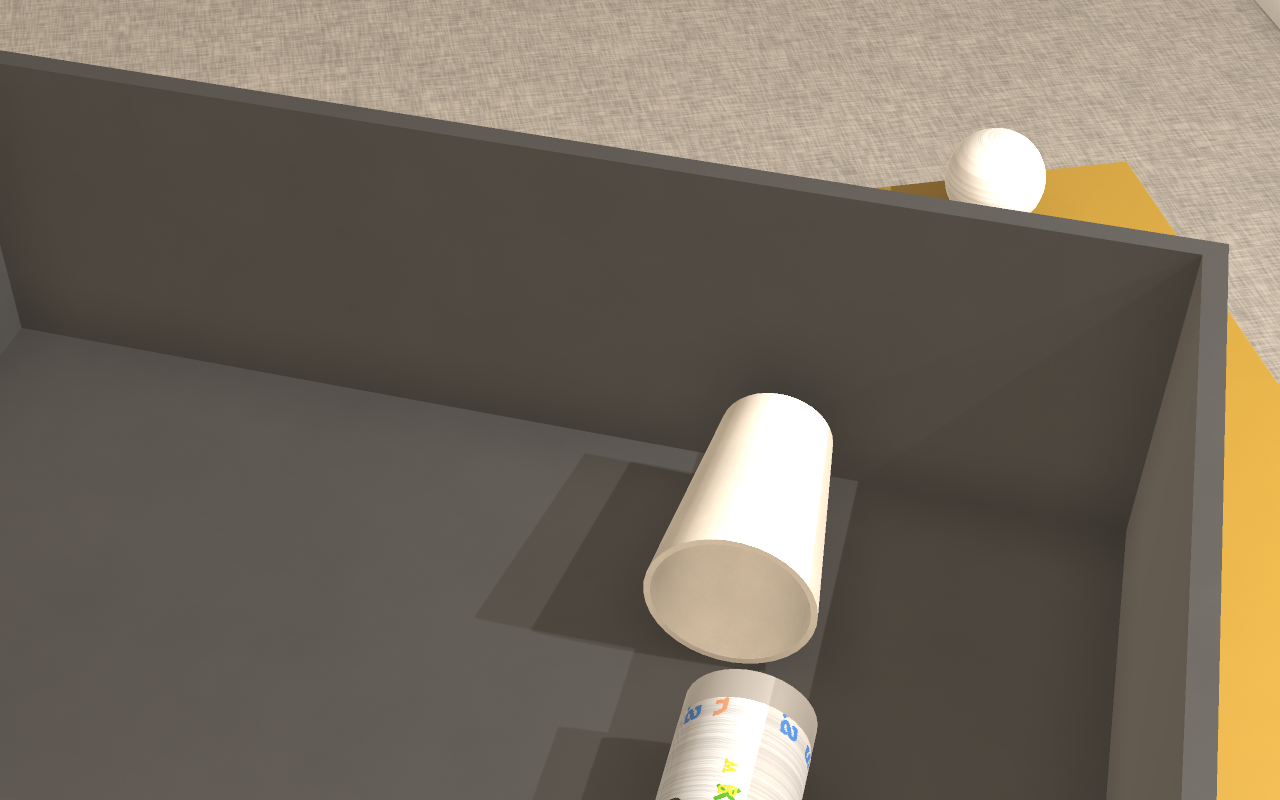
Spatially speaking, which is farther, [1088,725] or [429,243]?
[429,243]

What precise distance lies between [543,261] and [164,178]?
0.190 m

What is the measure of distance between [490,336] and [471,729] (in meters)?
0.207

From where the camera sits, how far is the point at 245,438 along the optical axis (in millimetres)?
946

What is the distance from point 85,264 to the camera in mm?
963

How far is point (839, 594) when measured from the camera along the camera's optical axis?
34.53 inches

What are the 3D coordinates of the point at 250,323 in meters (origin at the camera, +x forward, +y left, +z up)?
(0.963, 0.198, 0.039)

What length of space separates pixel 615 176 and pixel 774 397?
0.127 m

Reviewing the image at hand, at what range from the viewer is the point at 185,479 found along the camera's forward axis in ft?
3.032

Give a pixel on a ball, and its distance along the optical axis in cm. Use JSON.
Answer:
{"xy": [996, 171], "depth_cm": 105.5}

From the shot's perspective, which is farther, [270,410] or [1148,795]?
[270,410]

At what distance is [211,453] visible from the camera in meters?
0.938

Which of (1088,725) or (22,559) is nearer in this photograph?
(1088,725)

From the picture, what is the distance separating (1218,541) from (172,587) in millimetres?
466

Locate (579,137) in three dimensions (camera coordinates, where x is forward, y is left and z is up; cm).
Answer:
(248.9, 7.9, 34.4)

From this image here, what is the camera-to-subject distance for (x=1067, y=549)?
0.902 meters

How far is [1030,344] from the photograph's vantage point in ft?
2.797

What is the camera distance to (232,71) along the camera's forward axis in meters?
2.589
